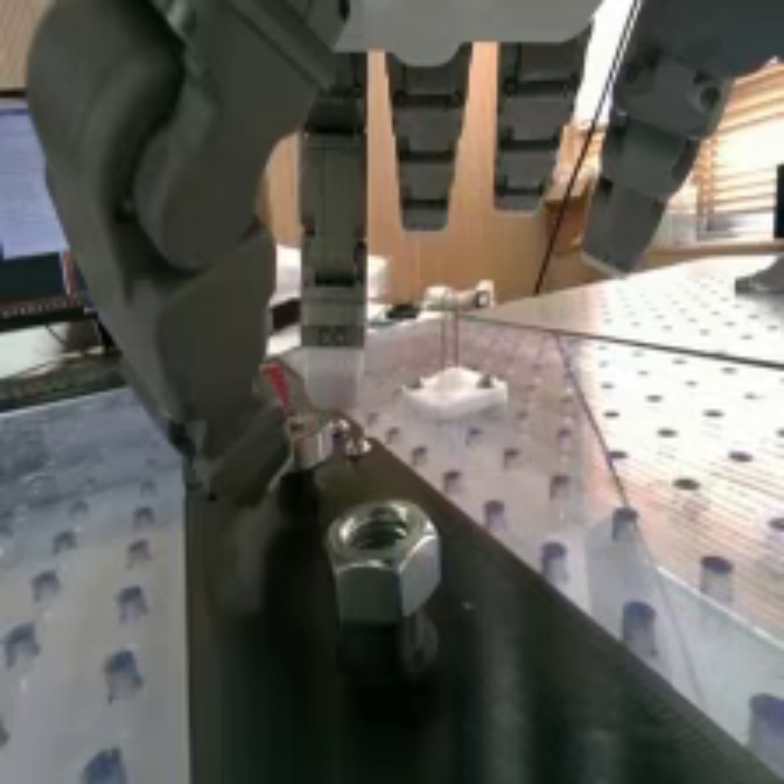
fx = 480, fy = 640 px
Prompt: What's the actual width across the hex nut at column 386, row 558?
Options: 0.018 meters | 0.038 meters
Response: 0.018 meters

